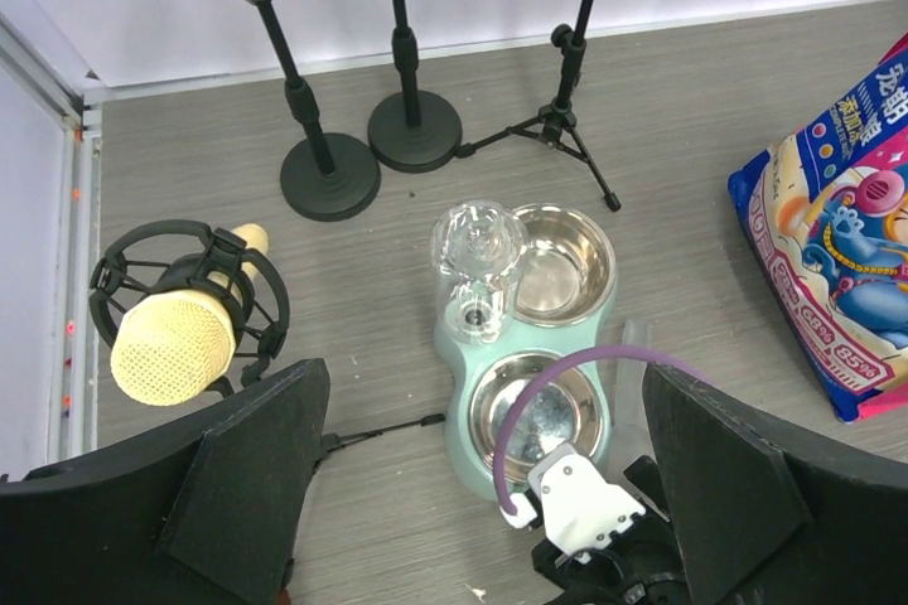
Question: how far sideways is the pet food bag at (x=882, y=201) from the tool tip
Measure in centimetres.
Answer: Right 30.3 centimeters

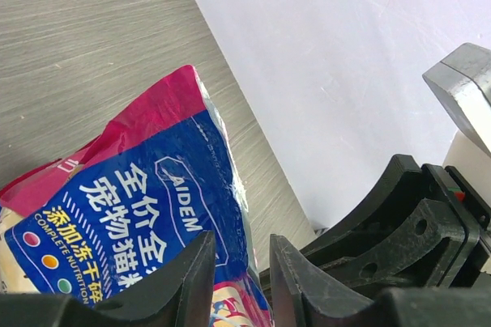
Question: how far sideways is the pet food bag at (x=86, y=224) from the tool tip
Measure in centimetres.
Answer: Left 9.8 centimeters

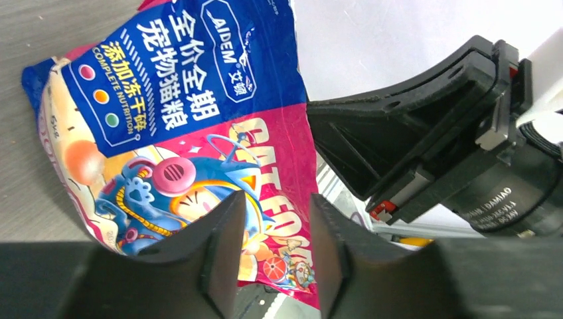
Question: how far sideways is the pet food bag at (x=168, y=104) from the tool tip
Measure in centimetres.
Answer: Left 8.2 centimeters

